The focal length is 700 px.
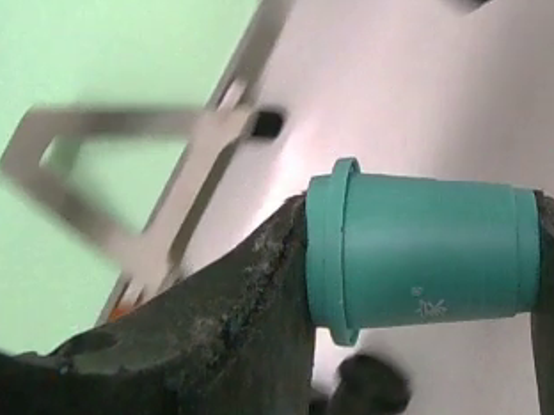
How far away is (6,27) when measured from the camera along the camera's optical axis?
435 mm

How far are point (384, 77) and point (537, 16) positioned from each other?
0.103 metres

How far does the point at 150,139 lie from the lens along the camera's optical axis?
440 mm

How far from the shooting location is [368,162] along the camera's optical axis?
0.397m

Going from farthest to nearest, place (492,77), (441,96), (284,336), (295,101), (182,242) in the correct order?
(182,242) > (295,101) > (441,96) > (492,77) > (284,336)

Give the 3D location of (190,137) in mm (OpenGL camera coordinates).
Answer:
(-53, 45, -451)

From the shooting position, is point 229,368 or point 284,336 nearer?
point 229,368

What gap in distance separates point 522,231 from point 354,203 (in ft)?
0.104

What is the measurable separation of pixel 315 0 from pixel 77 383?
1.515ft

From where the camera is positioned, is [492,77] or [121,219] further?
[121,219]

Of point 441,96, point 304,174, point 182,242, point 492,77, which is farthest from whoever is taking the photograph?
point 182,242

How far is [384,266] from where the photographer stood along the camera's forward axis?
0.409 ft

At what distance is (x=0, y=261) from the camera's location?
46.5cm

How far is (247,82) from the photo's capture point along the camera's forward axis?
0.516 metres

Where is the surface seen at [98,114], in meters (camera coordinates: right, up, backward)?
(-0.101, 0.054, -0.417)

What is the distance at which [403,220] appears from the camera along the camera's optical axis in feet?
0.414

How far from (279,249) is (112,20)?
358 millimetres

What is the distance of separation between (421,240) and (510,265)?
0.017 metres

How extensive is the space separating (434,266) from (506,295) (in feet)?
0.048

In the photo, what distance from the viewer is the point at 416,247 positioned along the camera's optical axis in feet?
0.408

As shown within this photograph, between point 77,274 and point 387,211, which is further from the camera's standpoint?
point 77,274

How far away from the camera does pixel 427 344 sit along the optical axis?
1.094ft

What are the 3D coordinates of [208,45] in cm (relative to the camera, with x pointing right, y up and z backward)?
(-4.2, 10.2, -44.1)
